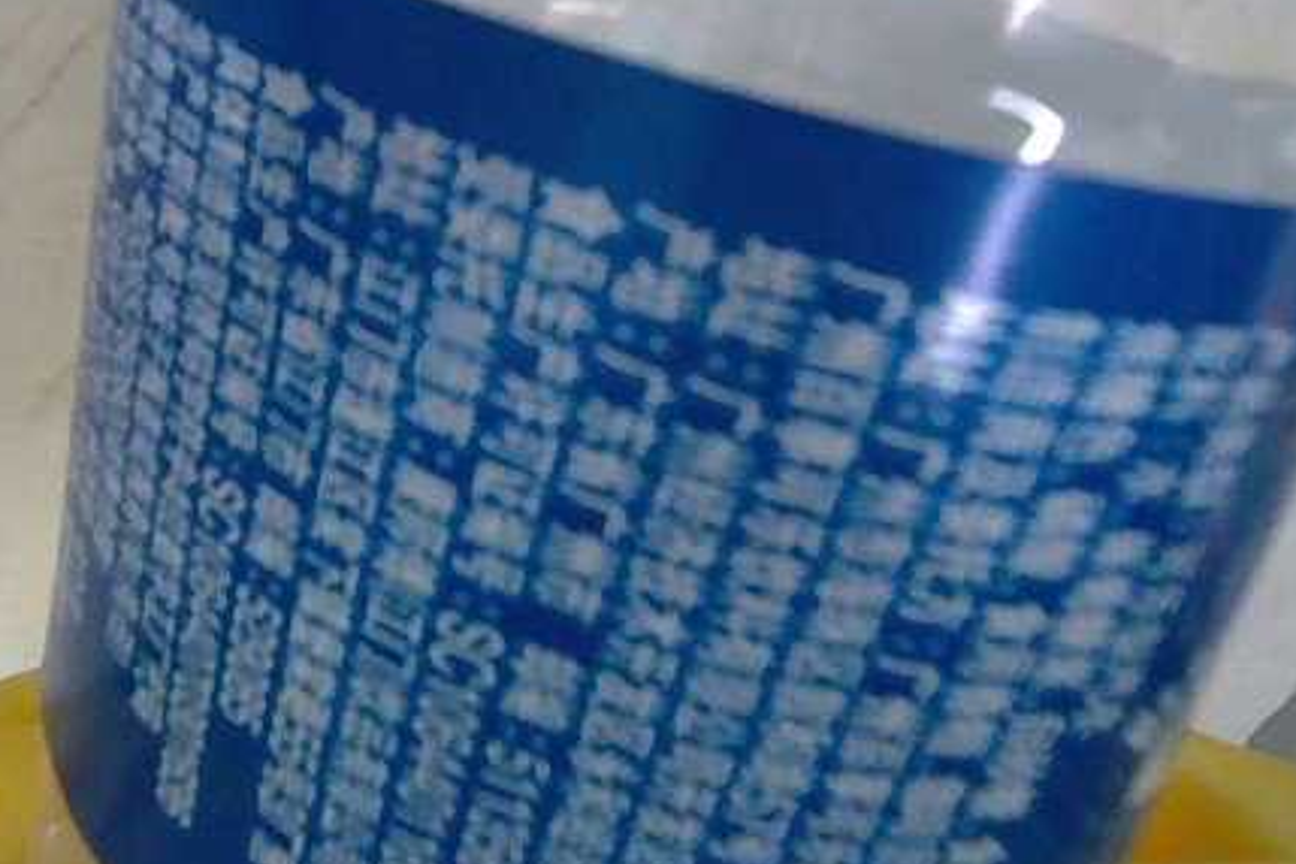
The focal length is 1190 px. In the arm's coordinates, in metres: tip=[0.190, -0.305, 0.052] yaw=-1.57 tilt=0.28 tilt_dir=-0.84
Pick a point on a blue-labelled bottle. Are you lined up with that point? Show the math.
Blue-labelled bottle: pixel (690, 530)
Where the gripper would land: (423, 504)
Offset right in the picture ≈ 0.001 m
Offset up in the picture ≈ 0.033 m, after correcting for the viewing angle (in raw pixels, the point is below the landing spot)
Picture right, in the arm's axes = (cos(yaw), sin(yaw)) = (cos(-1.57), sin(-1.57)) = (0.001, -1.000)
Picture up, in the arm's axes = (-sin(yaw), cos(yaw)) = (1.000, 0.001)
Move = offset right * picture right + offset up * picture up = 0.001 * (0.001, -1.000) + 0.033 * (1.000, 0.001) = (0.033, -0.001) m
New position = tip + move = (0.190, -0.305) + (0.033, -0.001) = (0.223, -0.306) m
Length of the move = sqrt(0.033^2 + (-0.001)^2) = 0.033 m
Lined up (within 0.02 m)? 0.033 >= 0.02, so no
